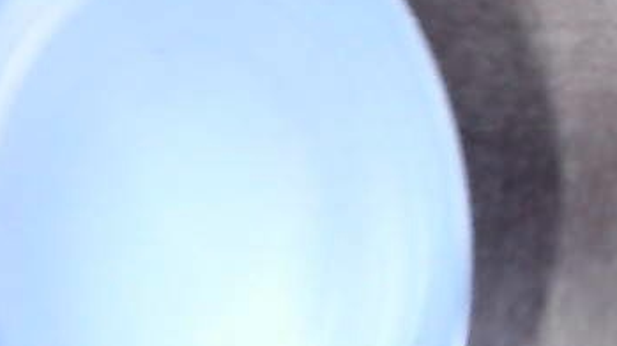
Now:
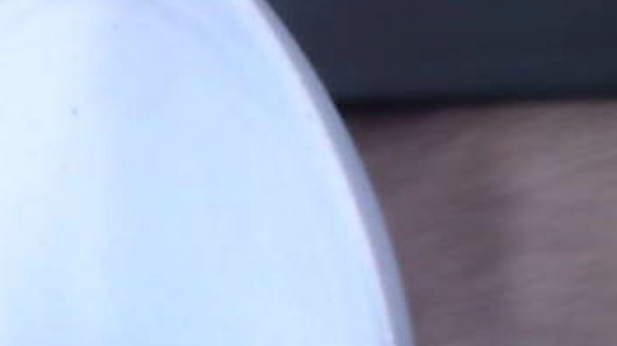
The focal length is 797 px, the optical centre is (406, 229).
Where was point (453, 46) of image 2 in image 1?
out of view
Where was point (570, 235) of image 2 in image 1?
[528, 8]
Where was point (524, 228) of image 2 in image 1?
[467, 0]
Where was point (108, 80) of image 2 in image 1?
out of view
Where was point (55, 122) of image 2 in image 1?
out of view
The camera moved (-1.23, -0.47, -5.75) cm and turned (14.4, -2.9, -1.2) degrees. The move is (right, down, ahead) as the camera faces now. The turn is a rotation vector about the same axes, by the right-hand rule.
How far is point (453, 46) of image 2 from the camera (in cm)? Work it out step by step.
Match in image 1: out of view, so can't triangulate
Estimated depth ≈ 25.6 cm
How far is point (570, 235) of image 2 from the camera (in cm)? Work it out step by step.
Match in image 1: (528, 8)
Lens distortion: small
Corrected for the turn = (528, 8) rotated by (-14.4, 2.9, 1.2) degrees = (567, 216)
Disparity in y = 216 - 235 = -19 px
Pixels from centre = 216 - 229 = -13 px
Depth = (focal length × move down - pixels from centre × move ahead) / disparity = (797 × (-0.47) - (-13) × (-5.75)) / (-19) = (-374.59 - 74.75) / (-19) = -449.34 / (-19) = 23.6 cm
